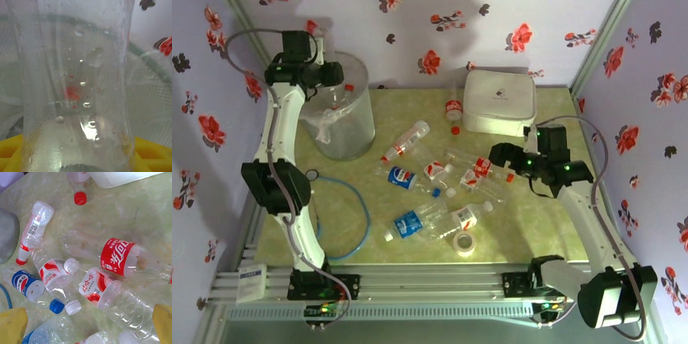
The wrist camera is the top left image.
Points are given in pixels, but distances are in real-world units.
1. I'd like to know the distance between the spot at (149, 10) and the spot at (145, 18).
2 centimeters
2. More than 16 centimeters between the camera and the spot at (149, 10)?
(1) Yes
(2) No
1
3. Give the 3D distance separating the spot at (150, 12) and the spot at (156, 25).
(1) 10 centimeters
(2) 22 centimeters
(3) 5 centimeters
3
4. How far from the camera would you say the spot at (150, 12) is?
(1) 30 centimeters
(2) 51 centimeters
1
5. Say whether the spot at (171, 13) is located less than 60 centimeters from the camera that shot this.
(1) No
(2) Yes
2
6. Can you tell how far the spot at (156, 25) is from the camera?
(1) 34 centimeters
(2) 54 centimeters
1
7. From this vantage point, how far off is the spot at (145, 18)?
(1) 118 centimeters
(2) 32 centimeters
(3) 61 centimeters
2
